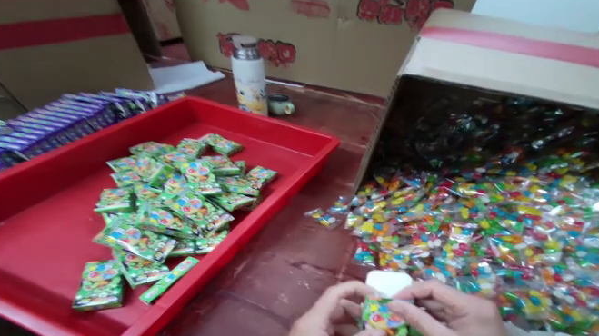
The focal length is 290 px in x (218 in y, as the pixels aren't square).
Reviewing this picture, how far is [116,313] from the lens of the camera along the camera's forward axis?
340 mm

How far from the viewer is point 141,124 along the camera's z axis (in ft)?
2.180

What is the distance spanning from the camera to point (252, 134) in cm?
66.3

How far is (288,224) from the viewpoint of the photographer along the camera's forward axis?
1.594ft

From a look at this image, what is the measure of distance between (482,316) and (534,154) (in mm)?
453

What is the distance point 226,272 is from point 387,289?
24.6 centimetres

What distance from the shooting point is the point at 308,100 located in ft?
3.107

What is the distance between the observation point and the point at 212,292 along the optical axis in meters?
0.362

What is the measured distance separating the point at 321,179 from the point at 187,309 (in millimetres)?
390

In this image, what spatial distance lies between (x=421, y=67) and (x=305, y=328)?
0.351m

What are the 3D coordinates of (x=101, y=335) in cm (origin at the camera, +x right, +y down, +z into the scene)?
(-23.5, 26.0, 30.5)

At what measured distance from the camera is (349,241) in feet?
1.485

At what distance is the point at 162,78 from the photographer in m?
0.969

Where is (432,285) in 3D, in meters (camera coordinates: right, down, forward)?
(0.119, 0.138, 0.220)

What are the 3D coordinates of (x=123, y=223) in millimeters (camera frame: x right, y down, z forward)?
(-227, 98, 385)

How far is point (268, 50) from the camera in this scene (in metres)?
0.972
